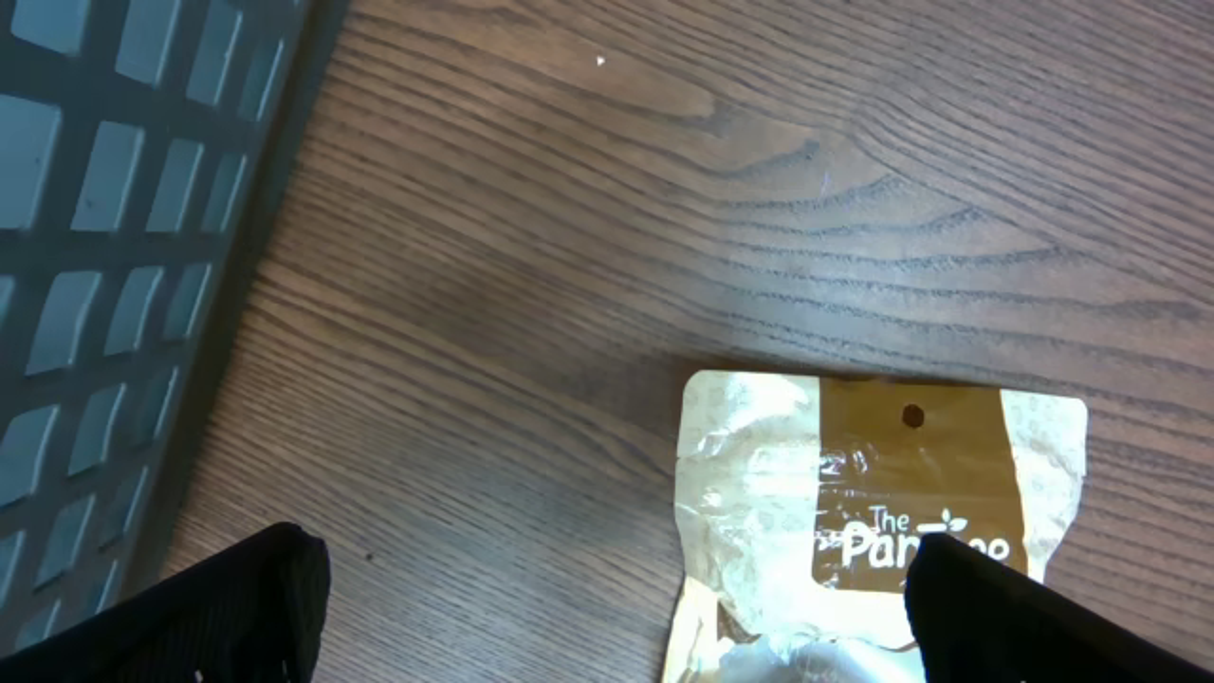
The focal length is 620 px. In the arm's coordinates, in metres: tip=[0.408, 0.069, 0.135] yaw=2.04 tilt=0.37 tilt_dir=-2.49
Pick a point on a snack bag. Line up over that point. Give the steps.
Snack bag: at (837, 465)
Spot straight below the gripper: (631, 397)
Gap right in the picture ≈ 0.066 m
Gap up in the picture ≈ -0.013 m
Picture right, in the arm's axes = (cos(yaw), sin(yaw)) = (cos(2.04), sin(2.04)) = (-0.452, 0.892)
Picture up, in the arm's axes = (-sin(yaw), cos(yaw)) = (-0.892, -0.452)
Move = gap right × picture right + gap up × picture up = 0.066 × (-0.452, 0.892) + (-0.013) × (-0.892, -0.452) = (-0.018, 0.065) m
Goal = tip + move = (0.408, 0.069) + (-0.018, 0.065) = (0.390, 0.134) m
Length of the move = √((-0.018)² + 0.065²) = 0.067 m
Lined up before moving (within 0.02 m)? 0.067 ≥ 0.02, so no
